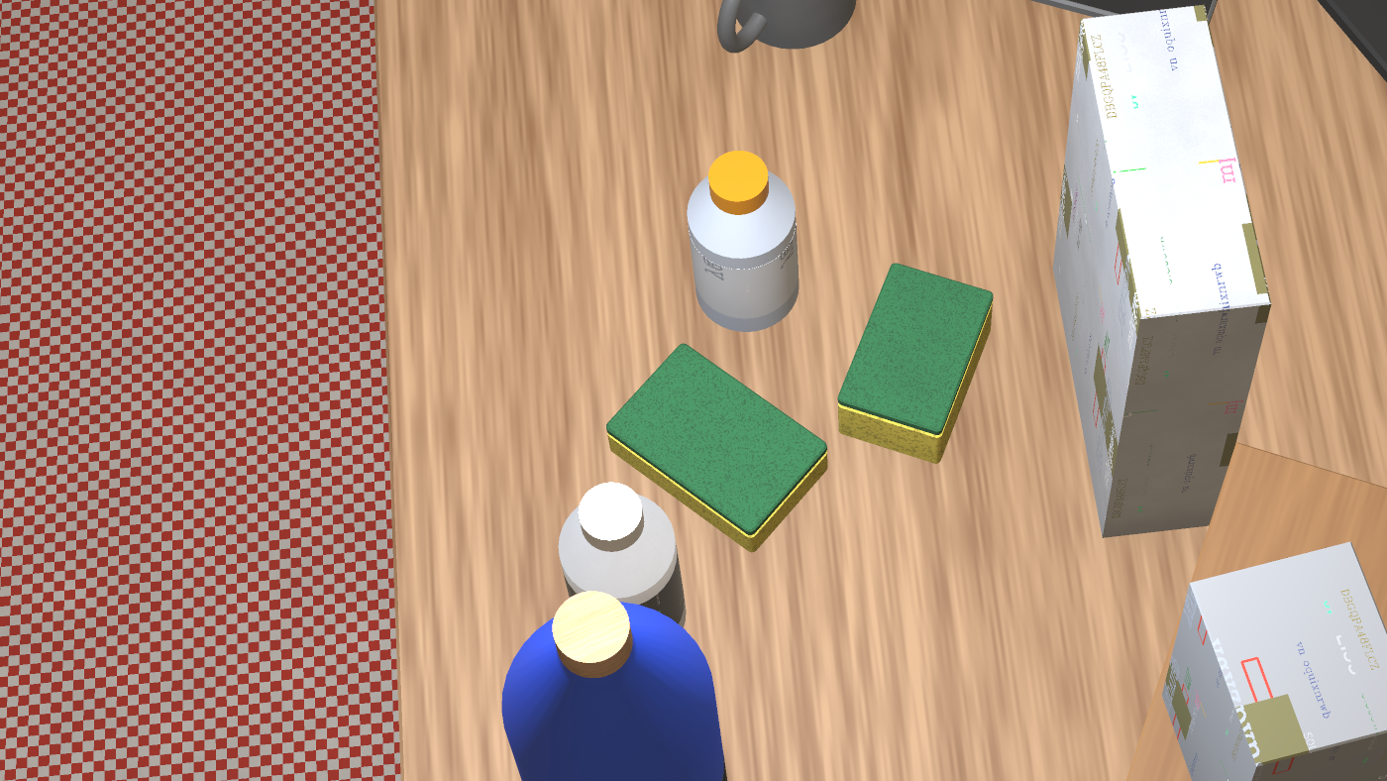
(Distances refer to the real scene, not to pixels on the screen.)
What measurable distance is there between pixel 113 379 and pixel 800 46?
1.137 meters

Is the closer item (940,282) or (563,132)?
(940,282)

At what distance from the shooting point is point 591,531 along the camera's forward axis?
1.313 metres

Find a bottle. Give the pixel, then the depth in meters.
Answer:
[623,550], 1.325 meters

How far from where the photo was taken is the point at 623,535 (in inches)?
51.62

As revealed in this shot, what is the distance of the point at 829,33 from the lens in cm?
157.5

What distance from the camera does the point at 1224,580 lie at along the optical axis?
1076mm

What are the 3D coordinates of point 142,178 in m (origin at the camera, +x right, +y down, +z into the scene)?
(-0.515, -0.198, 2.632)

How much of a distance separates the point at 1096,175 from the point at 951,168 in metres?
0.235

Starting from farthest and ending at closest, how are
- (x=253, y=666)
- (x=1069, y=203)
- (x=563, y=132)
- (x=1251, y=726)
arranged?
(x=253, y=666)
(x=563, y=132)
(x=1069, y=203)
(x=1251, y=726)

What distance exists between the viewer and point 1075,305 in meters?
1.431

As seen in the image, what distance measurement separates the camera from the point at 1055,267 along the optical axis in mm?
1492

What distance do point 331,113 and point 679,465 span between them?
1301 mm

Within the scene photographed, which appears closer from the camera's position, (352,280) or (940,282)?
(940,282)

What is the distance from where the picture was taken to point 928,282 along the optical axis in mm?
1459

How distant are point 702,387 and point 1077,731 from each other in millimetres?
259

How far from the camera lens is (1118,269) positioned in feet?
4.175

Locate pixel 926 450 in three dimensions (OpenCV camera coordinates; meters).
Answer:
(0.120, 0.031, 1.443)
